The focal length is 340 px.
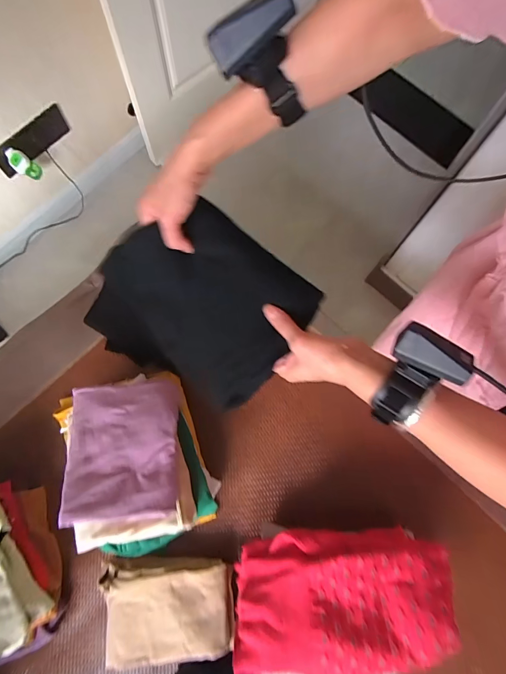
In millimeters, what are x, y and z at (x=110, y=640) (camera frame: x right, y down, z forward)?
(-222, 475, 465)

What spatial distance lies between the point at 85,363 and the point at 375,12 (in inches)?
23.94

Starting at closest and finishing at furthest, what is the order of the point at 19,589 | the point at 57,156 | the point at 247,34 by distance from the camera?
the point at 247,34, the point at 19,589, the point at 57,156

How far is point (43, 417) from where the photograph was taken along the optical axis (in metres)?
0.60

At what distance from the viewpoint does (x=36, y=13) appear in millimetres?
951

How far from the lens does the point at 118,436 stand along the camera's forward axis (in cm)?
49.0

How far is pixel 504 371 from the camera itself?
0.39m

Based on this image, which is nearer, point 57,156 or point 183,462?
point 183,462

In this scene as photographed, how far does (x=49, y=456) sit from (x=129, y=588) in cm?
27.1

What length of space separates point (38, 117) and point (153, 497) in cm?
116.3

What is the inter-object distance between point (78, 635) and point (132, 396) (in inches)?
16.78

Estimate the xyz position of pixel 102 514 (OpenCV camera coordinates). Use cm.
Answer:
(-20.3, 24.1, 42.4)

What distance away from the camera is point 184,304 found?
44.3cm

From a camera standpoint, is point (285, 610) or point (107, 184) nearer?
point (285, 610)

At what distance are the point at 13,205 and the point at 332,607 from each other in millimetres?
1358

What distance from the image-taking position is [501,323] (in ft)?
1.32

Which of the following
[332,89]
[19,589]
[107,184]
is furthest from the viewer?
[107,184]

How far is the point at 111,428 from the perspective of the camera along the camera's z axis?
495mm

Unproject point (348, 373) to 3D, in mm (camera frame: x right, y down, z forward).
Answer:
(97, 41, 352)

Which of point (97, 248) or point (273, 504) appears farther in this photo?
point (97, 248)

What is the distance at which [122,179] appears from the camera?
1366mm

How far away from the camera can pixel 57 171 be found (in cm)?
116.2

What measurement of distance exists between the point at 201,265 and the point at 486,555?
785mm
